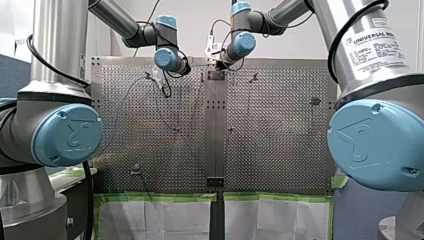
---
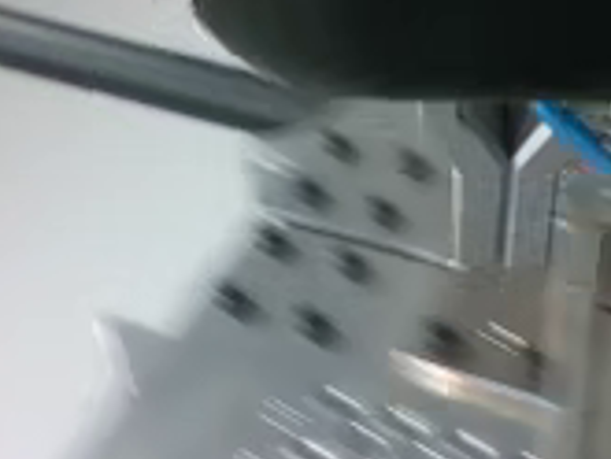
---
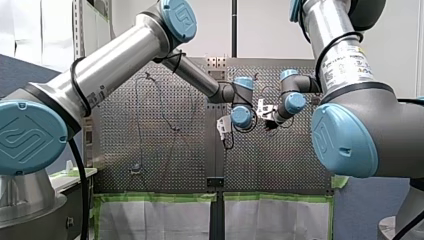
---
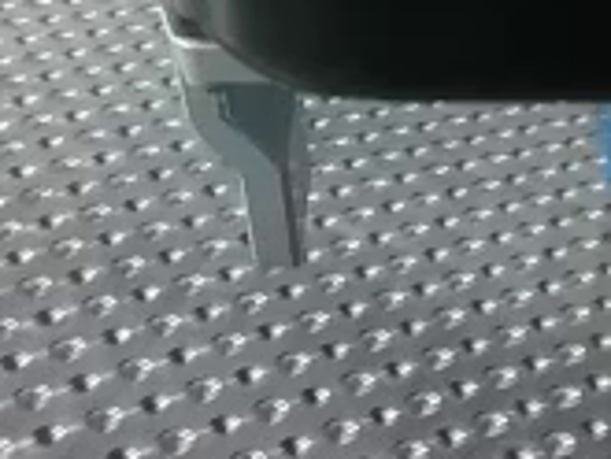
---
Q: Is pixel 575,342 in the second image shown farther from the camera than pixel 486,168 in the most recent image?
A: No
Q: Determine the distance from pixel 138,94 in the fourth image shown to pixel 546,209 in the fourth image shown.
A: 162 mm
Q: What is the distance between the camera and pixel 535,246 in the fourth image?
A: 398 mm
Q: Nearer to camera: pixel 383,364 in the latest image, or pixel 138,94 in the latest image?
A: Pixel 383,364 in the latest image
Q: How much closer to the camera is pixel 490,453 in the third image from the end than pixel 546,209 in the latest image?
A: 90 mm
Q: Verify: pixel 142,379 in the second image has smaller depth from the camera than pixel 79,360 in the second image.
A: Yes
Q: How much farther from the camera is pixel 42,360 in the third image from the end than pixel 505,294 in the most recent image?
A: 931 mm
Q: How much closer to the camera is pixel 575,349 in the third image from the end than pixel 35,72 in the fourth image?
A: 92 mm
